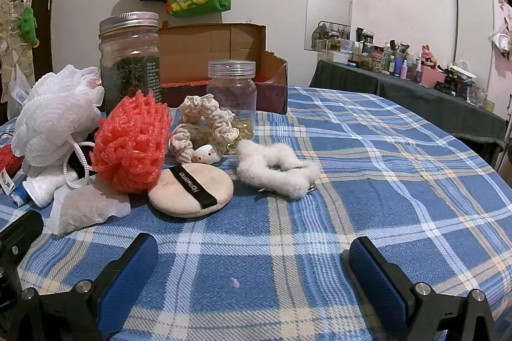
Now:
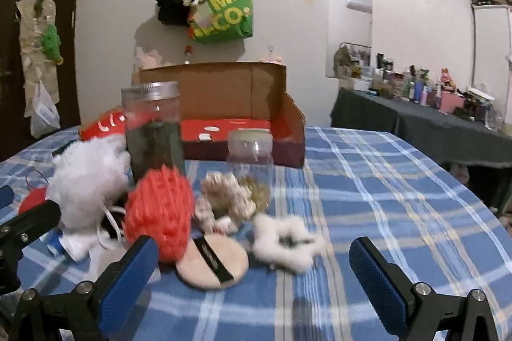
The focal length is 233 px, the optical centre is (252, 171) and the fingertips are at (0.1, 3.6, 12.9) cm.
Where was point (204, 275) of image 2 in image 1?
[181, 201]
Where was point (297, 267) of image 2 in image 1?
[290, 189]
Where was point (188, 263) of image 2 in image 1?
[163, 189]
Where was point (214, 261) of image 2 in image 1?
[193, 186]
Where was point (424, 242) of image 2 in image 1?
[422, 177]
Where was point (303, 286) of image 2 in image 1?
[301, 212]
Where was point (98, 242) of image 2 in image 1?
[65, 183]
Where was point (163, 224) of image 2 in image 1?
[134, 138]
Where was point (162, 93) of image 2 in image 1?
[142, 20]
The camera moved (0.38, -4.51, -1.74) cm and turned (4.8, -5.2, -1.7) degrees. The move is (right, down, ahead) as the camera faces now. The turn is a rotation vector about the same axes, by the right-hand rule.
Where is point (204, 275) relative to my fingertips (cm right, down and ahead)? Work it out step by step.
In image 1: (181, 201)
Lens distortion: too large to triangulate
Depth ~ 14.5 cm
Right of the camera ~ -3.3 cm
Down from the camera ~ 7.0 cm
From the fingertips = (right, down, depth) - fingertips = (-3.3, 7.0, 14.5) - (0.1, 3.6, 12.9) = (-3.4, 3.4, 1.6) cm
Is that point where the fingertips would close? no
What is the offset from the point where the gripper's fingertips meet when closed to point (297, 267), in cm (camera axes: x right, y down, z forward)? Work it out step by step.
In image 1: (290, 189)
Lens distortion: too large to triangulate
Depth ~ 15.6 cm
Right of the camera ~ 3.2 cm
Down from the camera ~ 6.9 cm
From the fingertips = (right, down, depth) - fingertips = (3.2, 6.9, 15.6) - (0.1, 3.6, 12.9) = (3.1, 3.3, 2.7) cm
Is that point where the fingertips would close? no
